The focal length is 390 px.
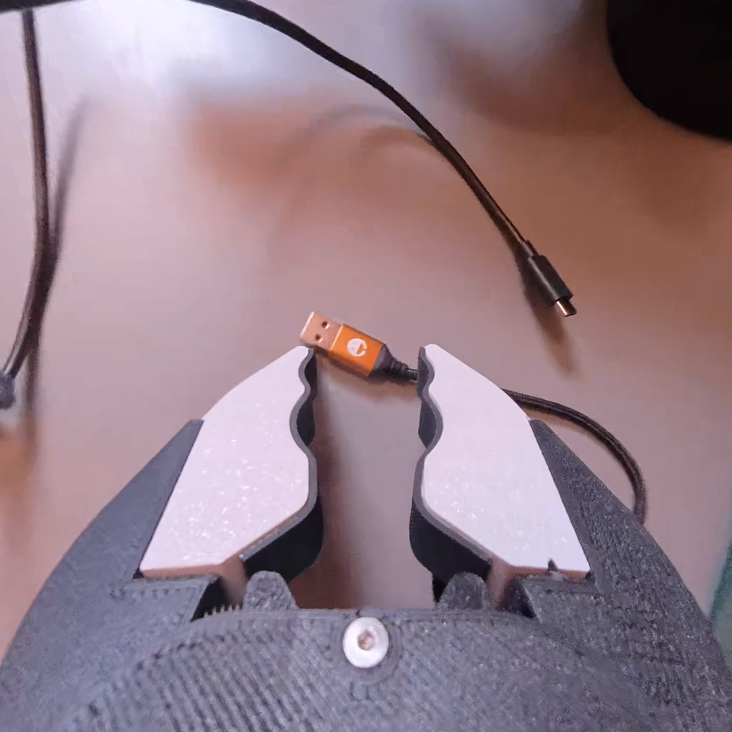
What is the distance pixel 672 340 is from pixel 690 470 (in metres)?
0.060

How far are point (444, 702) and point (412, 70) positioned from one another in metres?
0.213

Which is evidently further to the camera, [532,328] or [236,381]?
[532,328]

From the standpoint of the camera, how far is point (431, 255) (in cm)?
16.5

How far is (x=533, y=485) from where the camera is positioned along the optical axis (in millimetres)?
76

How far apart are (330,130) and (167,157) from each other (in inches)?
2.55

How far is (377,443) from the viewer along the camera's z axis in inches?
5.93

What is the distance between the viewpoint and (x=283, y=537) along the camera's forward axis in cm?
6.7

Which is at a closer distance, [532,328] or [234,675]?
[234,675]

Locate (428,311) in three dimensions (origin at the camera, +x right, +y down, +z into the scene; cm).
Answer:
(2.6, -2.3, 16.1)

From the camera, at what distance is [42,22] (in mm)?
149

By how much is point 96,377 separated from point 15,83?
0.364 ft

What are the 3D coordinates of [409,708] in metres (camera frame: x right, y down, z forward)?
(0.005, 0.039, 0.043)

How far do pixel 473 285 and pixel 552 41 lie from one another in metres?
0.130

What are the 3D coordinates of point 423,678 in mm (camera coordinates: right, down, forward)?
(7, 38, 45)

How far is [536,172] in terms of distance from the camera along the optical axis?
0.178m

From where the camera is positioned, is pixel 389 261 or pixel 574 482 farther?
pixel 389 261

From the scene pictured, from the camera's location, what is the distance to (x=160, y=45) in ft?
0.510

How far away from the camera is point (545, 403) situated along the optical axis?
0.161 m

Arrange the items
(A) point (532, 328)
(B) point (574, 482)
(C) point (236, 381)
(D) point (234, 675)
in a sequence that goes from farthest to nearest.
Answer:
(A) point (532, 328) > (C) point (236, 381) > (B) point (574, 482) > (D) point (234, 675)

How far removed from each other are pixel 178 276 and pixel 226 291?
1.8 cm

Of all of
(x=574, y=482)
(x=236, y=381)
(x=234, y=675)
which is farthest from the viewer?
(x=236, y=381)

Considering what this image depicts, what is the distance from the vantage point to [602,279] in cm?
17.7
